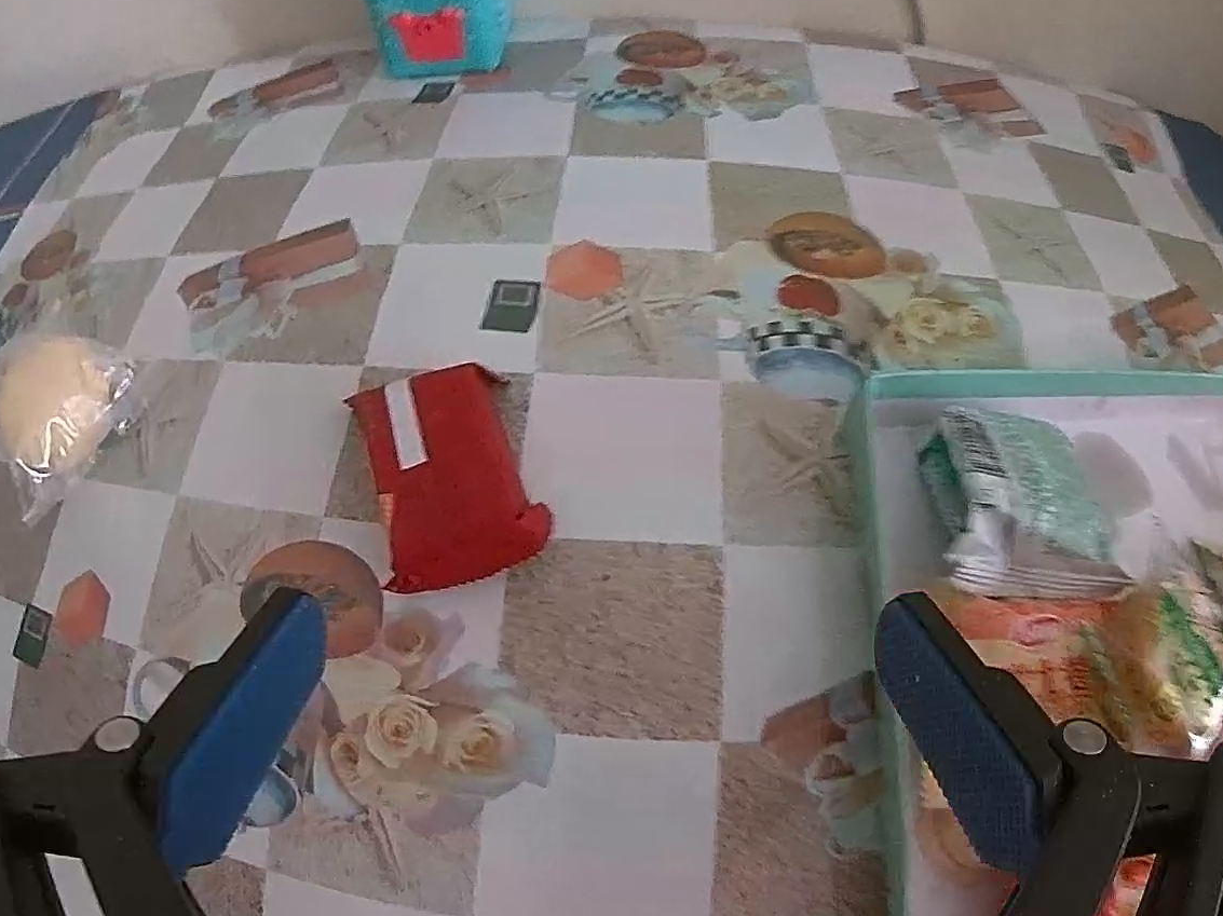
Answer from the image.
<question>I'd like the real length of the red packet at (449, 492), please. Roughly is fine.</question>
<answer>0.07 meters</answer>
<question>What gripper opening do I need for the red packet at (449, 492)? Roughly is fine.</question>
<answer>0.04 meters</answer>
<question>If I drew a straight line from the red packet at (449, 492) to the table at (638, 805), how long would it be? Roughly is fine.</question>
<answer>0.11 meters</answer>
